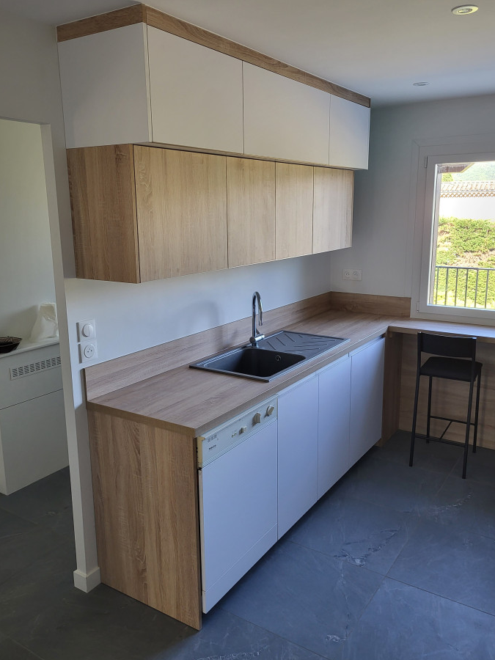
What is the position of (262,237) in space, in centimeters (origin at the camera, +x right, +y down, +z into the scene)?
(8, -49, 284)

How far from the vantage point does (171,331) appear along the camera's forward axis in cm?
280

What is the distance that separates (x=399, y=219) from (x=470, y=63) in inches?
53.8

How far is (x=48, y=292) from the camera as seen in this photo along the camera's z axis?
11.9 ft

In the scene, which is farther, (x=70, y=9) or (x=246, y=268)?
(x=246, y=268)

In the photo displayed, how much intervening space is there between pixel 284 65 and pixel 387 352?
80.2 inches

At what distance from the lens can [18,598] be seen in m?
2.45

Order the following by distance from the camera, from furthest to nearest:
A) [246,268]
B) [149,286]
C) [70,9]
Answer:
1. [246,268]
2. [149,286]
3. [70,9]

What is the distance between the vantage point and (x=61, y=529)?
9.68 feet

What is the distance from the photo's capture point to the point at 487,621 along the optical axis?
2.28 meters

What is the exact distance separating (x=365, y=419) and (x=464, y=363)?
2.46 feet

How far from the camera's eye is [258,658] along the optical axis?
6.89 feet

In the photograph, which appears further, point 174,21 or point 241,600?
point 241,600

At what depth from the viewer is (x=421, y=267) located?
3.95 meters

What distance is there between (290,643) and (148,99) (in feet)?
7.15

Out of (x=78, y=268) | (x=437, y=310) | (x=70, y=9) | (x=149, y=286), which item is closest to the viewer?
(x=70, y=9)

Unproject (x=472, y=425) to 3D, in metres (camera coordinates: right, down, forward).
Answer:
(1.64, 0.70, 3.92)

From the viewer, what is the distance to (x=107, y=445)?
233cm

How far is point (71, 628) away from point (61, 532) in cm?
73

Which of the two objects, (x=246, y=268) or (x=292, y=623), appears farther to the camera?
(x=246, y=268)

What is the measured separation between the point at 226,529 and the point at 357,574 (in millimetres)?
751

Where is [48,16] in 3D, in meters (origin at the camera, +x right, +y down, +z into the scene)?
(-0.74, -1.16, 1.96)

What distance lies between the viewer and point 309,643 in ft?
7.13
